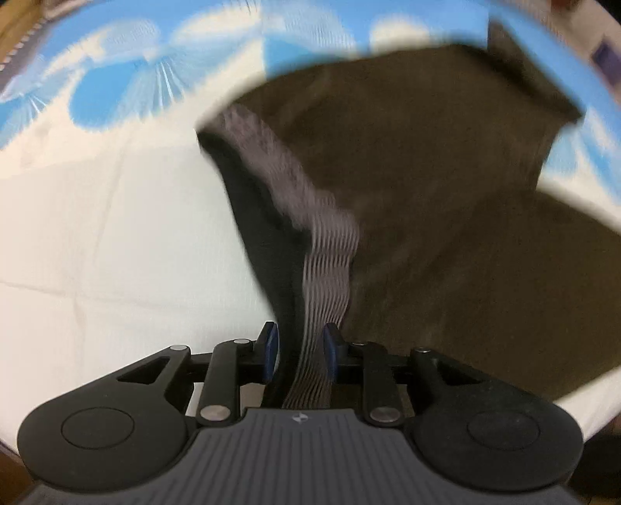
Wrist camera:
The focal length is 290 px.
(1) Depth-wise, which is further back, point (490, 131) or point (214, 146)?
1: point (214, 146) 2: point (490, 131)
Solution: 2
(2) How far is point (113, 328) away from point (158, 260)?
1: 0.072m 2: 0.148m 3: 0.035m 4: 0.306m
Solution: 1
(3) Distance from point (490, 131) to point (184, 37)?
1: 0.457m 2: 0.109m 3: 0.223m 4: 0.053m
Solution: 1
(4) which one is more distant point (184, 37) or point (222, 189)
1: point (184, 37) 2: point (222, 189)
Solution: 1
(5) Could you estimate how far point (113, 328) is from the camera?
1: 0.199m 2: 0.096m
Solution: 1
